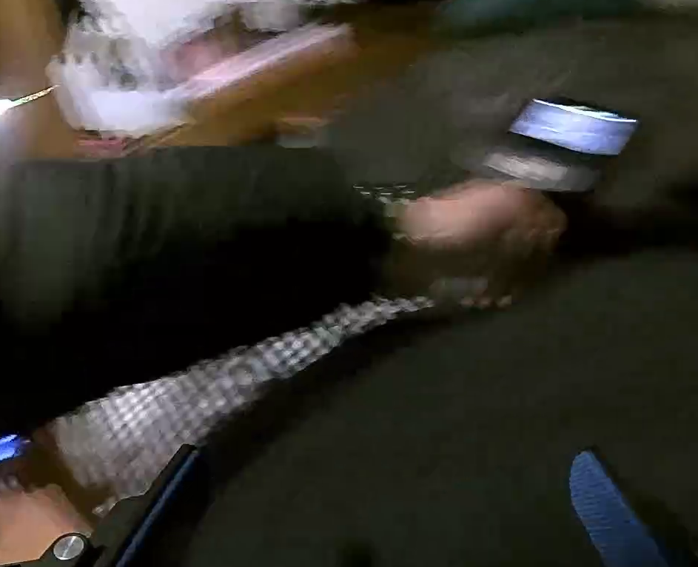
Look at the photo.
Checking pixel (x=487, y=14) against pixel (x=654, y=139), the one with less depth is pixel (x=654, y=139).
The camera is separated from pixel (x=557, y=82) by 496 millimetres.
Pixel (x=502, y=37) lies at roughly 695 millimetres from the camera.
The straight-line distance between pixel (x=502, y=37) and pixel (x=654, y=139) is 450 millimetres.
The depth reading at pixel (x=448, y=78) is 630 millimetres.
